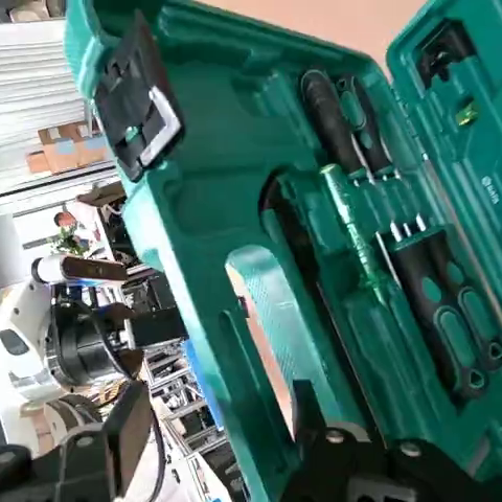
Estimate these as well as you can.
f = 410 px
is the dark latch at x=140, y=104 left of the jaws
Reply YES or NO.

YES.

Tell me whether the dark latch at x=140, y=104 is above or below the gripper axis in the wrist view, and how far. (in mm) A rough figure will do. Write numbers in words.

Up by one hundred eight millimetres.

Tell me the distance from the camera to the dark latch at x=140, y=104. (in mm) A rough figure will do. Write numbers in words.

One hundred forty-four millimetres.

